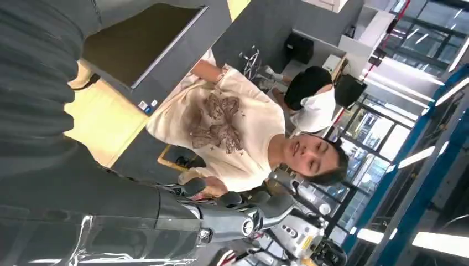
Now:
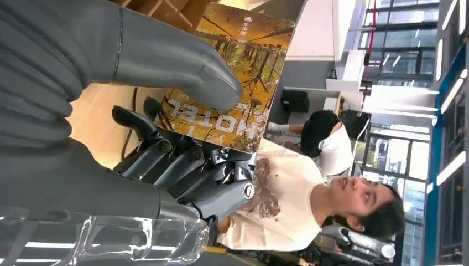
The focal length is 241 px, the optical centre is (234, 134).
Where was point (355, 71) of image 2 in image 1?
[375, 36]
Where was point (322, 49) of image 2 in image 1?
out of view
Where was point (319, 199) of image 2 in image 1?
[273, 149]
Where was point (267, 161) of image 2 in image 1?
[238, 100]
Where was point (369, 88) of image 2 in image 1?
[380, 59]
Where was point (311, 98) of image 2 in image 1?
[315, 50]
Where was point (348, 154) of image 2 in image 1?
[328, 117]
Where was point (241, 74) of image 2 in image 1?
out of view
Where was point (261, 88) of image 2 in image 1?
out of view
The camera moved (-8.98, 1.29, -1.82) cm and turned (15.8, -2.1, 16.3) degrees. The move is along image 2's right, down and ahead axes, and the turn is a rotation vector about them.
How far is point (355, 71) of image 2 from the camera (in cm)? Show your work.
Match in image 1: (375, 36)
Lens distortion: small
With the camera's turn undone = (375, 36) rotated by (-15.8, 2.1, -16.3) degrees = (352, 72)
Shift in x = 352 − 355 = -3 px, too small to triangulate
Depth ≈ 471.7 cm
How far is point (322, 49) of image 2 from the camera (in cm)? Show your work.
Match in image 1: out of view, so can't triangulate
Depth ≈ 71.1 cm
